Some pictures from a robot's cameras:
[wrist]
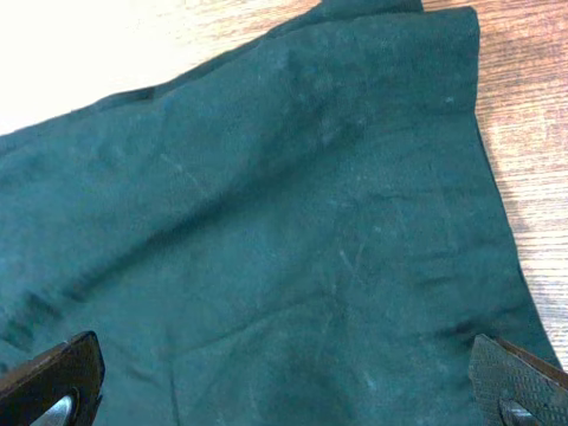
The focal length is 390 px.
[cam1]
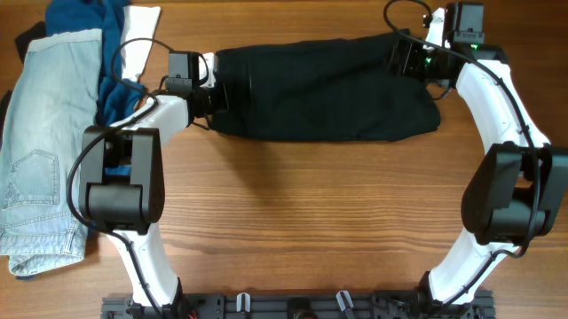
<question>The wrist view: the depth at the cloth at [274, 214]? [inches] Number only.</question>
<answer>8.7</answer>
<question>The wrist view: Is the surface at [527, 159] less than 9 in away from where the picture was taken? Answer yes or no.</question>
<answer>yes</answer>
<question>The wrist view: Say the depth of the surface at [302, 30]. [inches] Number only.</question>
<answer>8.1</answer>
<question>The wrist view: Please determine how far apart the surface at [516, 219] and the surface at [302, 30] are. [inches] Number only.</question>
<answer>5.8</answer>
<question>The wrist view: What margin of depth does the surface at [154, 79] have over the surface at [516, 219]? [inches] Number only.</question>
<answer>2.8</answer>
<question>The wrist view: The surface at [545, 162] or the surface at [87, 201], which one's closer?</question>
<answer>surface at [545, 162]</answer>
